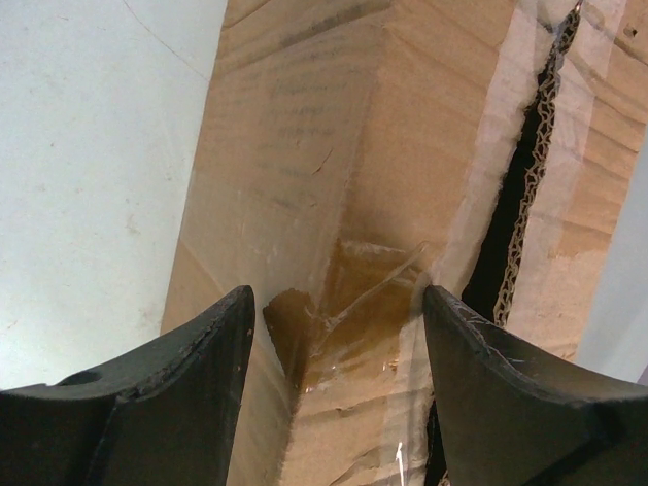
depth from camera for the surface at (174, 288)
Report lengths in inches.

The surface at (174, 288) sits about 11.2 inches away.

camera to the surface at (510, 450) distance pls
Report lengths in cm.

That's 7.2 centimetres.

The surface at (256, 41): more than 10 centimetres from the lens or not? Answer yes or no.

yes

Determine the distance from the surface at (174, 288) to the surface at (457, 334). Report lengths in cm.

Around 22.0 centimetres, point to point.

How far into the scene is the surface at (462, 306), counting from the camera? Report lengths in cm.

12.1 centimetres, roughly.

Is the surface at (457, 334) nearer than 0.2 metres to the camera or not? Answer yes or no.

yes

